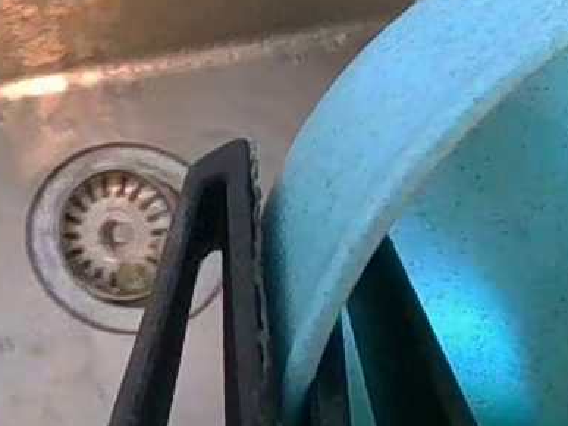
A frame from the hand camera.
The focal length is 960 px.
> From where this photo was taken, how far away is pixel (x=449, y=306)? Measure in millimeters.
Roughly 164mm from the viewpoint.
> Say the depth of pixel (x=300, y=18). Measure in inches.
Roughly 21.3in from the viewpoint.
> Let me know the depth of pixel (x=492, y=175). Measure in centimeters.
Roughly 15.5cm.
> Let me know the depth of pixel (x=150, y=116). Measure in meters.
0.527m, roughly.
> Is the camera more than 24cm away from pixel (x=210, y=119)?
Yep.
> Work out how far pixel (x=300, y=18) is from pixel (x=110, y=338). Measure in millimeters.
Estimated: 207mm.
